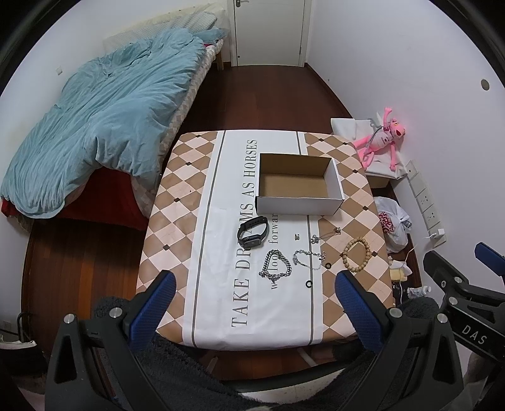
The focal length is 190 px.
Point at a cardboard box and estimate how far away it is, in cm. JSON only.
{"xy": [292, 183], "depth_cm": 46.9}
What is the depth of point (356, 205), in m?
0.44
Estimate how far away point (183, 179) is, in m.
0.48
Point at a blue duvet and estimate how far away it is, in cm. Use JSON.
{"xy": [111, 116], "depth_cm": 39.8}
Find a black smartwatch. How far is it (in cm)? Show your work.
Location: (255, 240)
Edge pixels: (237, 239), (268, 227)
Size in pixels = √((268 − 237)² + (239 − 227)²) = 33 px
Real size ≈ 7.1 cm
Distance from the camera = focal length × real size / size in pixels = 190 × 7.1 / 33 = 40.9 cm
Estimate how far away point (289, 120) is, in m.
1.31
